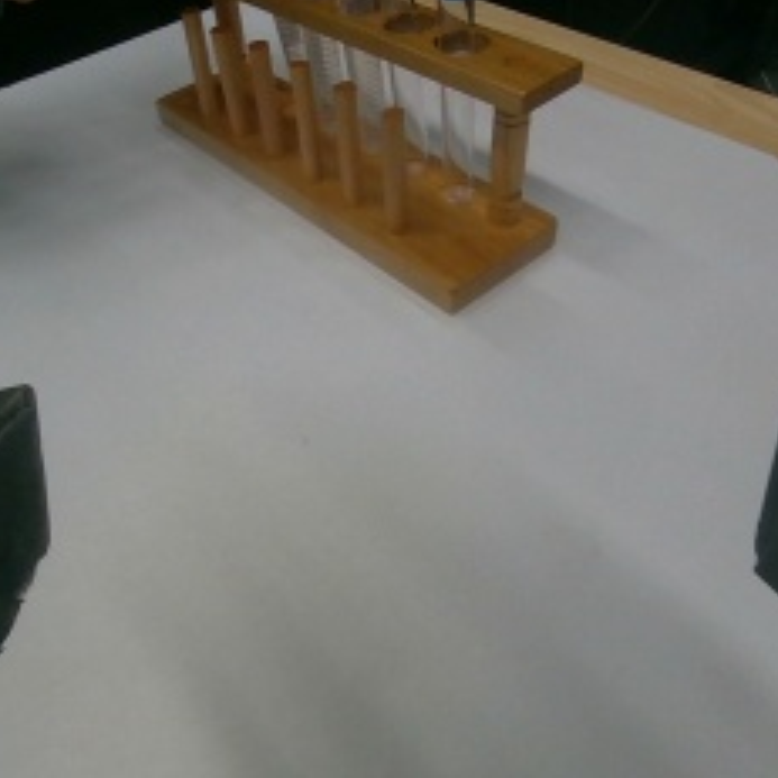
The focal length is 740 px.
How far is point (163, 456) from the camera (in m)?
0.27
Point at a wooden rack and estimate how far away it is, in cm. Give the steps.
Pixel: (449, 247)
Edges: (333, 233), (387, 14)
Span in the image = √((387 - 333)² + (233 - 14)²) = 226 px
Actual span ≈ 9.5 cm
Distance = focal length · actual span / span in the image = 740 · 9.5 / 226 = 31.1 cm
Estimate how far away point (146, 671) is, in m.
0.21
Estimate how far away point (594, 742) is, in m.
0.19
